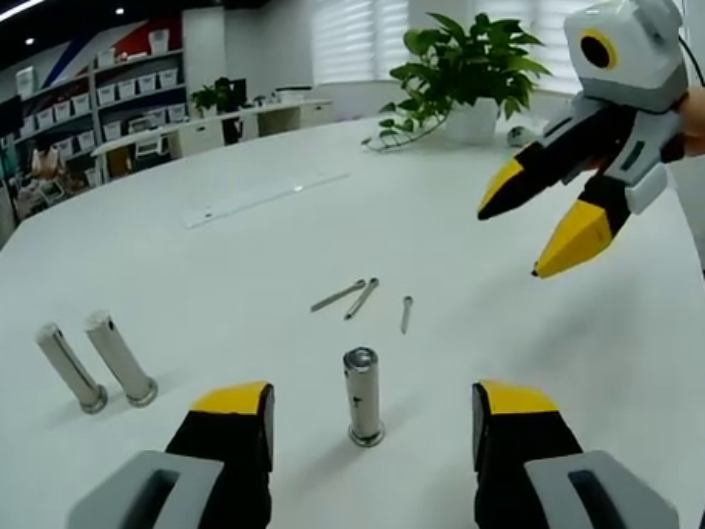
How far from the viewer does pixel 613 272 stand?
257mm

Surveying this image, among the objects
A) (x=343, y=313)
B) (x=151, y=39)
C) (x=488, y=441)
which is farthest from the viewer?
(x=151, y=39)

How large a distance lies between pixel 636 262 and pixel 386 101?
10.747 feet

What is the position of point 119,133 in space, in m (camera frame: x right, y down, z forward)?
(-3.494, -1.856, 3.630)

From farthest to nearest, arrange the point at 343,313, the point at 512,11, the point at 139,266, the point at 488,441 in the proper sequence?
1. the point at 512,11
2. the point at 139,266
3. the point at 343,313
4. the point at 488,441

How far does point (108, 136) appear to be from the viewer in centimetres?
353.6

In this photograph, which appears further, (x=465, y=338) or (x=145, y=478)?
(x=465, y=338)

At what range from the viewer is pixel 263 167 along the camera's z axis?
65.6 centimetres

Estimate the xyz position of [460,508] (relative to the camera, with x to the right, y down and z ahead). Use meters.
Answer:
(0.049, 0.116, 0.116)

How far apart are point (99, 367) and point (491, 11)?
2914mm

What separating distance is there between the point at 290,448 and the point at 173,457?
10.8 cm

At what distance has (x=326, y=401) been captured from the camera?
7.06 inches

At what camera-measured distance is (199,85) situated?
13.569 ft

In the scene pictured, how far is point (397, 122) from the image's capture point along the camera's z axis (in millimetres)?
808

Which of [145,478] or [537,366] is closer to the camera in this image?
[145,478]

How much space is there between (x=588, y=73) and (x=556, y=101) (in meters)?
2.34

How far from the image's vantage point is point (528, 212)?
1.283 ft

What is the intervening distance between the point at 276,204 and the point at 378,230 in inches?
6.78

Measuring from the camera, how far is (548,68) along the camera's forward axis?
170.9 centimetres

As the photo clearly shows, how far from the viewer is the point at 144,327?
236 mm

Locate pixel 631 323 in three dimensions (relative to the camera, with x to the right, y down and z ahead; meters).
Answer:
(0.231, 0.054, 0.194)

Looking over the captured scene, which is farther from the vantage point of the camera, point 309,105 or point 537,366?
point 309,105

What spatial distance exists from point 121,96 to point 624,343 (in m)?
5.43
